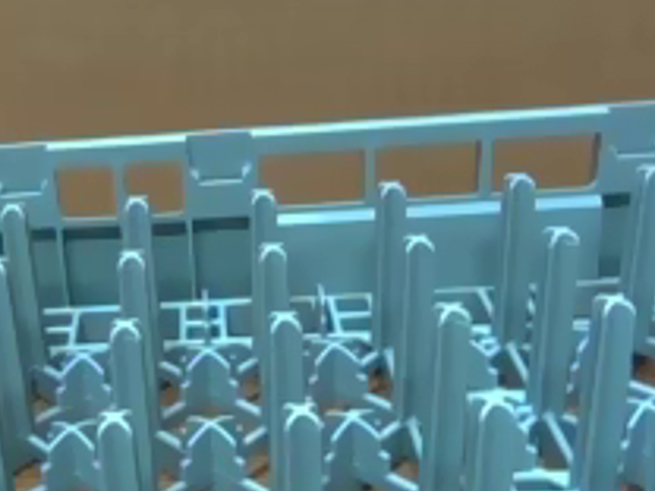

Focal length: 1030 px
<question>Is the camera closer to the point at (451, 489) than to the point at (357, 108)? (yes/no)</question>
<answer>Yes</answer>
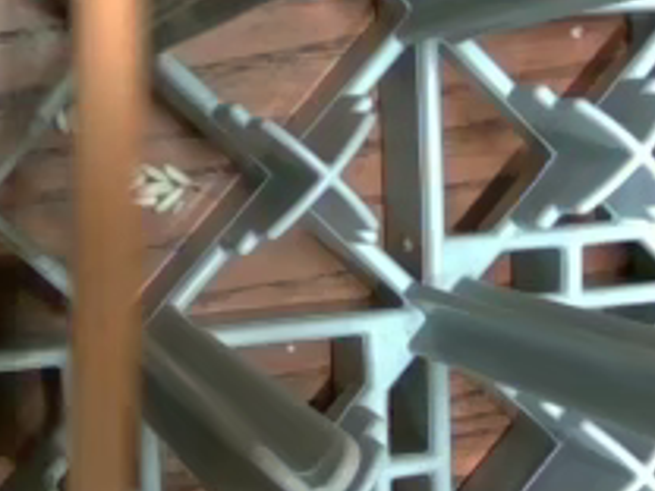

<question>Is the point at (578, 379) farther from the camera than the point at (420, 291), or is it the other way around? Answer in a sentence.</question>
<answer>Of the point at (578, 379) and the point at (420, 291), the camera is farther from the point at (420, 291).</answer>
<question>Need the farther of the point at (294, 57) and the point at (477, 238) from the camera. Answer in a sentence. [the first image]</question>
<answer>Ranking the point at (294, 57) and the point at (477, 238) by depth, the farther comes out as the point at (294, 57).</answer>
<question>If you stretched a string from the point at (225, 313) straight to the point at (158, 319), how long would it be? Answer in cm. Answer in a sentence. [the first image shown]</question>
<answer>A string stretched from the point at (225, 313) to the point at (158, 319) would measure 3.1 cm.</answer>
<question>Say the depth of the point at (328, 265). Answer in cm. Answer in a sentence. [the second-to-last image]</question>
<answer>The range from the camera to the point at (328, 265) is 48.4 cm.</answer>
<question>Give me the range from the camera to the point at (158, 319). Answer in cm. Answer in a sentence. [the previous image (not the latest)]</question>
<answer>Seen from the camera, the point at (158, 319) lies at a depth of 47.6 cm.</answer>
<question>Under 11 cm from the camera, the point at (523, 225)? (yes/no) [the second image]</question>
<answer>No</answer>
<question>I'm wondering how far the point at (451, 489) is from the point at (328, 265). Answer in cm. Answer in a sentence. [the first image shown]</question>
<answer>The point at (328, 265) and the point at (451, 489) sit about 14.5 cm from each other.</answer>
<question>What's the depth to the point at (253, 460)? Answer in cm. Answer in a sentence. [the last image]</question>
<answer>The point at (253, 460) appears at a camera distance of 9.9 cm.</answer>
